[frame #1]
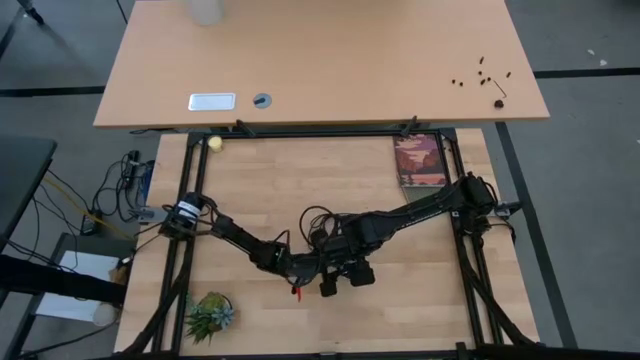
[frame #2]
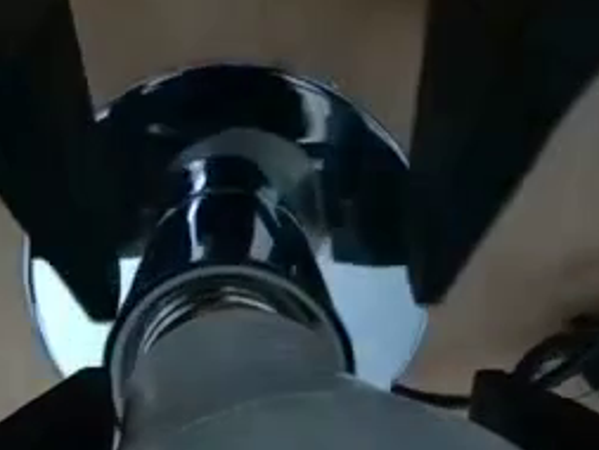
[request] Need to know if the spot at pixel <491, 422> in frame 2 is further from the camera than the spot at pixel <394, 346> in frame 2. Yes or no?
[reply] no
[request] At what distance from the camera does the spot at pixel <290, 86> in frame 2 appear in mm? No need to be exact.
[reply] 188 mm
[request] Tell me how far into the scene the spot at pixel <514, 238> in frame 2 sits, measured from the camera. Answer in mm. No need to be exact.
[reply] 208 mm
